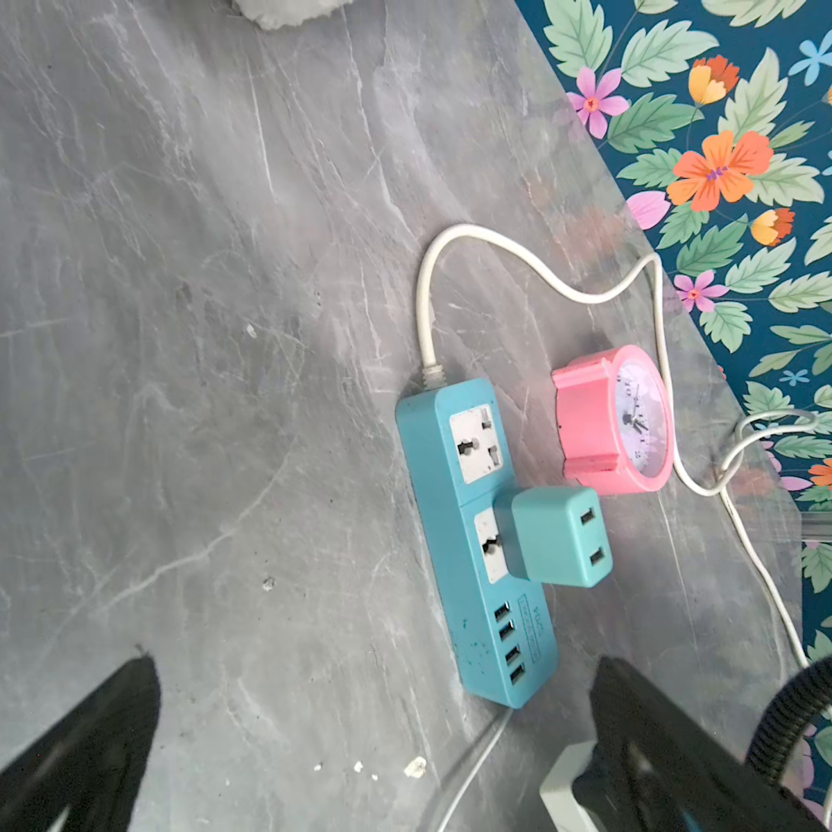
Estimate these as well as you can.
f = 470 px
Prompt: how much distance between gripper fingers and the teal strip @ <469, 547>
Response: 5.7 in

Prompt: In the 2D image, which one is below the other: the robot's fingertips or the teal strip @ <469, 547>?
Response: the robot's fingertips

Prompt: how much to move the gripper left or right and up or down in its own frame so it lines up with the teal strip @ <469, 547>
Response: 1.7 in to the right; 2.8 in down

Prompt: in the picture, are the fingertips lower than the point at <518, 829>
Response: no

